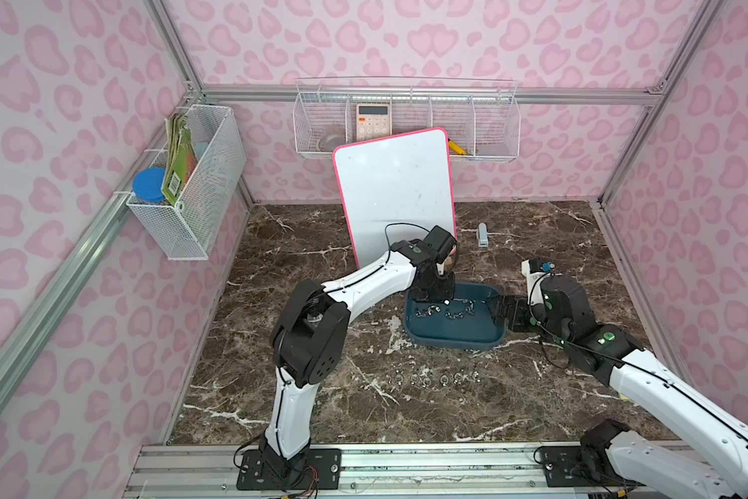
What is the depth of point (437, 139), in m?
0.899
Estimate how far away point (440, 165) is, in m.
0.911
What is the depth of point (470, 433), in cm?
79.4
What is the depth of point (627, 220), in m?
1.165
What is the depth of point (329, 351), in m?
0.517
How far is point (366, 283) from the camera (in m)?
0.585
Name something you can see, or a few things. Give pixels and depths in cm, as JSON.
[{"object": "metal bowl in basket", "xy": [330, 142], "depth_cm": 94.8}, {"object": "white mesh side basket", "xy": [205, 156], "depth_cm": 79.3}, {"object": "pink calculator", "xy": [373, 119], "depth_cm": 96.2}]
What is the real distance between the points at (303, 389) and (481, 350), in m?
0.500
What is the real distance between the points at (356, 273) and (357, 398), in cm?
39.4
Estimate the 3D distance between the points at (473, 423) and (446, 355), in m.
0.158
